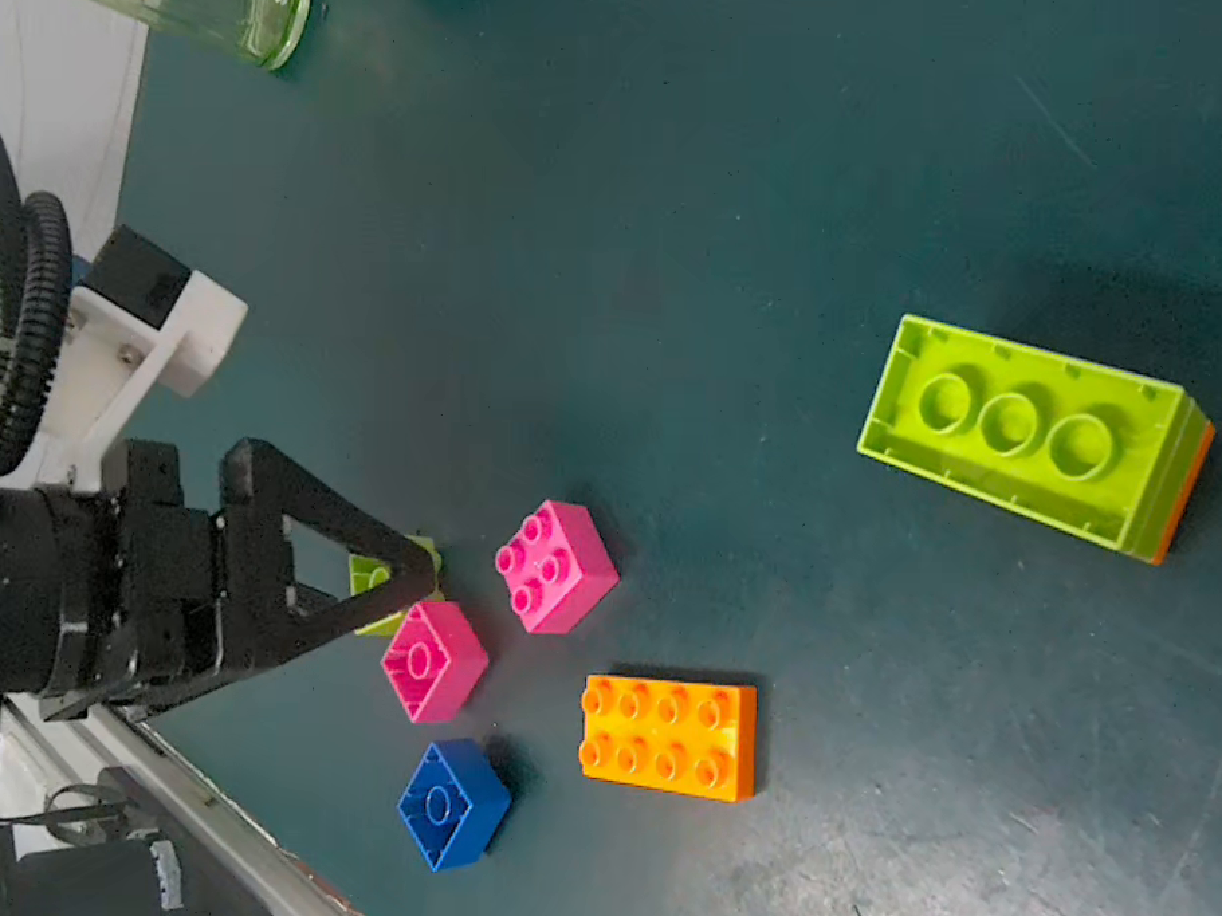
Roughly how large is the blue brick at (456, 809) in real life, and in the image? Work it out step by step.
Physical span: about 4.1 cm
Edges: (425, 754), (482, 853)
Span in pixels = sqrt((482 - 425)^2 + (853 - 754)^2) = 114 px
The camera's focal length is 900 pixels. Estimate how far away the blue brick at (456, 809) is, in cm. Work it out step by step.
Depth = focal length * physical span / span in pixels = 900 * 4.1 / 114 = 32.4 cm
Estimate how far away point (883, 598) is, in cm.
25.6
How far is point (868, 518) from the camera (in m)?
0.261
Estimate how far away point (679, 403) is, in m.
0.308
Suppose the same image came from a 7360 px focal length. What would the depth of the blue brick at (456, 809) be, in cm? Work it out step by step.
Depth = focal length * physical span / span in pixels = 7360 * 4.1 / 114 = 264.7 cm
